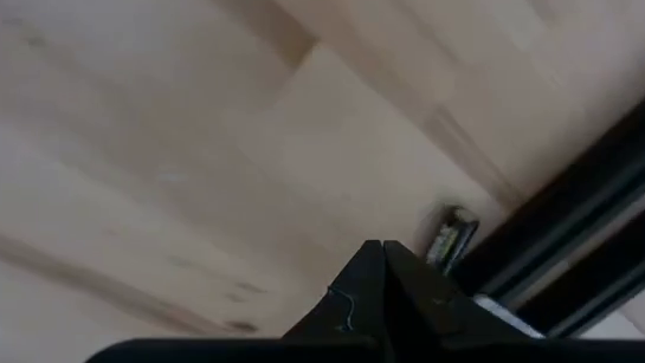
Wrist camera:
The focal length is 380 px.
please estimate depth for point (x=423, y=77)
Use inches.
6 in.
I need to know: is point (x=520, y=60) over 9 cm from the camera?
Yep.
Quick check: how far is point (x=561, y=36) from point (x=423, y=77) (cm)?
6 cm.
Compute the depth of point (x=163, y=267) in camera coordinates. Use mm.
173 mm.
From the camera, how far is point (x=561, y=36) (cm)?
14 cm.
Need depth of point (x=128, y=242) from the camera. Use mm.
166 mm.
